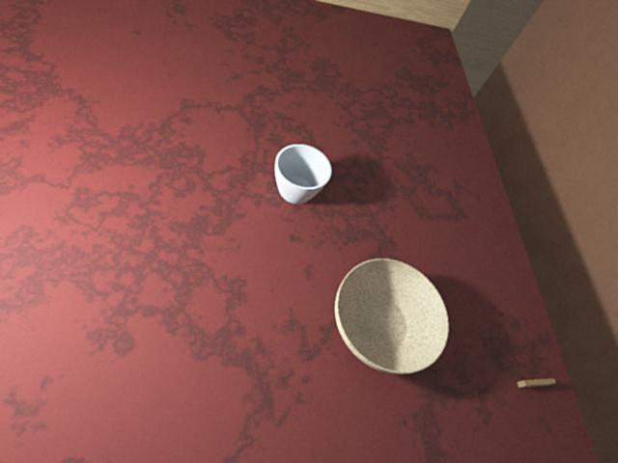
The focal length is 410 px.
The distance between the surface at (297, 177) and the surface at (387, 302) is 26 cm.
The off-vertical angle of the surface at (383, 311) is 90°.
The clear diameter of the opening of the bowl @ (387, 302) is 16 cm.
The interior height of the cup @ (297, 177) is 6 cm.
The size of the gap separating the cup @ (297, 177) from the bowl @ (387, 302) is 13 cm.
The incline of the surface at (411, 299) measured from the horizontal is 37°.
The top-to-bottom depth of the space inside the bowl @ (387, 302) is 5 cm.
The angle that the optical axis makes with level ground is 57°.
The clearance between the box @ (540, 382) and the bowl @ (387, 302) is 14 cm.
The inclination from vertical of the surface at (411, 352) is 55°.
